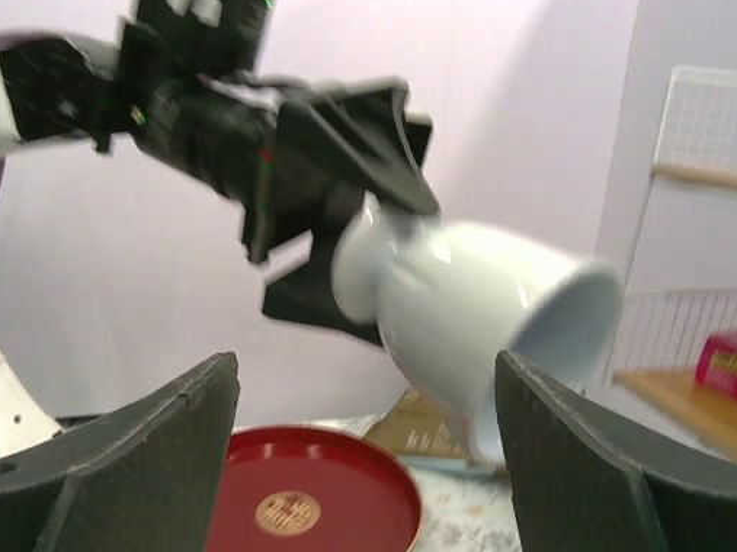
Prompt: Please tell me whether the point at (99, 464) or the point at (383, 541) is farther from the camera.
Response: The point at (383, 541)

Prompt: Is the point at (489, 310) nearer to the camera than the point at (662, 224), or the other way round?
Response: The point at (489, 310)

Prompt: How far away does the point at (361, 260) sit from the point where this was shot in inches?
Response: Approximately 9.3 in

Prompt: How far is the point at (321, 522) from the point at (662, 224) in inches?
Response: Approximately 24.1 in

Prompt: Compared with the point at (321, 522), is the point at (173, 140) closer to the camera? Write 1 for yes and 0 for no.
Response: 1

